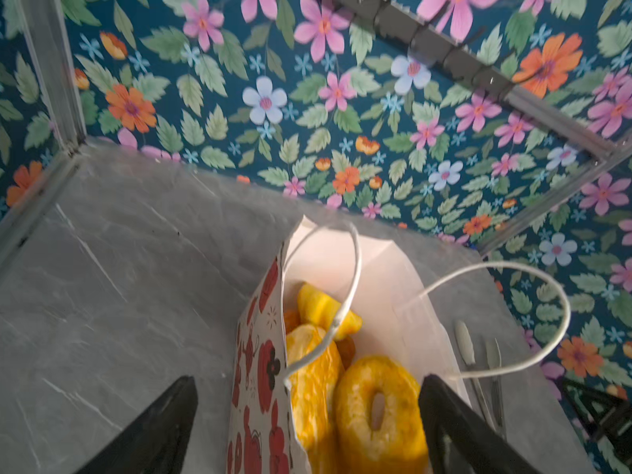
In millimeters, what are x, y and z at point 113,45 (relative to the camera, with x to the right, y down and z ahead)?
(-345, -306, 447)

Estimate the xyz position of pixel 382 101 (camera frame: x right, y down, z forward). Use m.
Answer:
(0.139, -0.267, 0.563)

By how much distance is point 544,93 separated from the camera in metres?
0.573

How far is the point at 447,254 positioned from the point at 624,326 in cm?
39.5

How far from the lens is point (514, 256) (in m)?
0.864

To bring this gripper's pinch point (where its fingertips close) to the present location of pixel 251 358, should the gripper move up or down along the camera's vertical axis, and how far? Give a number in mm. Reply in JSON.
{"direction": "down", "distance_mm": 72}

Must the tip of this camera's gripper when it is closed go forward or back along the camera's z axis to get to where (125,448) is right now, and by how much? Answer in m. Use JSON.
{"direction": "back", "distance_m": 0.024}

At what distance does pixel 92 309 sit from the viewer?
1.182ft

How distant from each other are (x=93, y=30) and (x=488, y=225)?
1.077m

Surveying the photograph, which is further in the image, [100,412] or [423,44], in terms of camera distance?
[423,44]

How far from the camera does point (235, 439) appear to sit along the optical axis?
297 millimetres

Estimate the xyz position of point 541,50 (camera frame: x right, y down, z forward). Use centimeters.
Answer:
(42.7, -33.0, 51.3)

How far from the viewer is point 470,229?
887mm

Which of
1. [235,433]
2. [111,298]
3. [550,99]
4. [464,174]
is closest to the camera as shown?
[235,433]

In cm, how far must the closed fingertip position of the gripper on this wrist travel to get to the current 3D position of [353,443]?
17.8

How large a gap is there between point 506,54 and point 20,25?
2.673 feet

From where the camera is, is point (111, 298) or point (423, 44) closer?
point (111, 298)

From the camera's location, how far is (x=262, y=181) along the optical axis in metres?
0.670

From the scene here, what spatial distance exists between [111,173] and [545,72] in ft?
2.868

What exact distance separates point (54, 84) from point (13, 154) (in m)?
0.134

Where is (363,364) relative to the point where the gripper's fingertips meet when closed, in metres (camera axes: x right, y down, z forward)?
(0.049, 0.065, 0.166)

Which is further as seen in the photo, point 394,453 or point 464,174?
point 464,174

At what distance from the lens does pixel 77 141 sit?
52.8 cm

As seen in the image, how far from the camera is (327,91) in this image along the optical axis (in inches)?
21.21

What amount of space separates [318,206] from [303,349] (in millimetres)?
486

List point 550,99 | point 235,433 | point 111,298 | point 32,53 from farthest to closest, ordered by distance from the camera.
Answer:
point 550,99 → point 32,53 → point 111,298 → point 235,433

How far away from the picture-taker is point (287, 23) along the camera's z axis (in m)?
0.453
